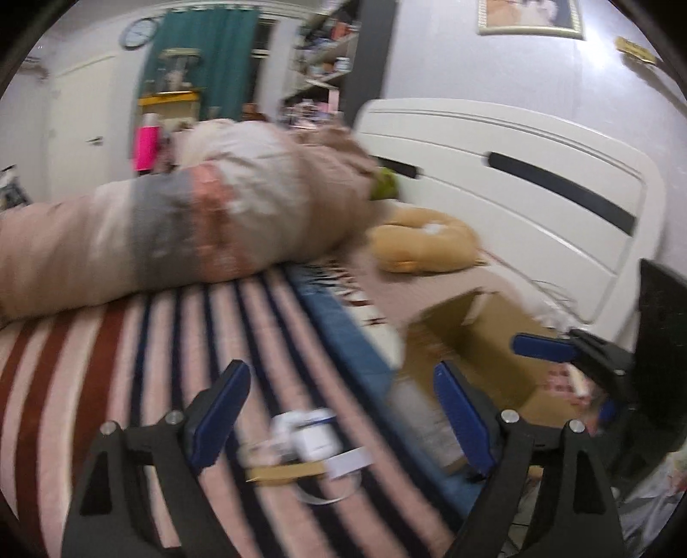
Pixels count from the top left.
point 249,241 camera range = 52.4 centimeters
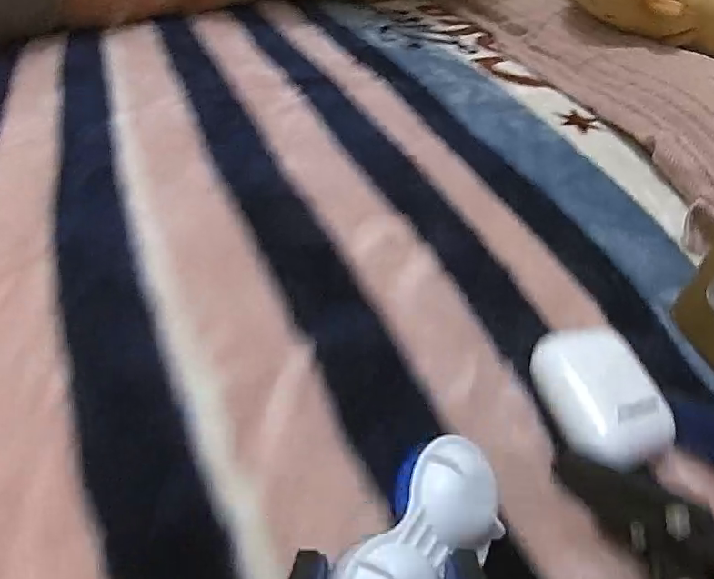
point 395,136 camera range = 29.2 centimeters
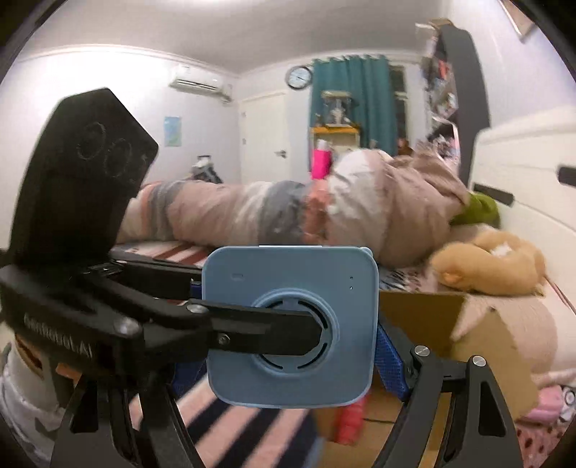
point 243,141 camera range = 338.7 centimeters
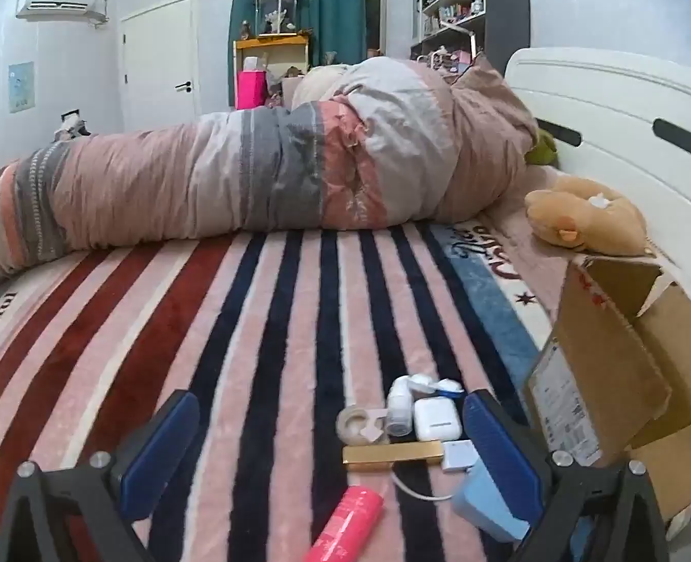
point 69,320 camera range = 35.0 centimeters
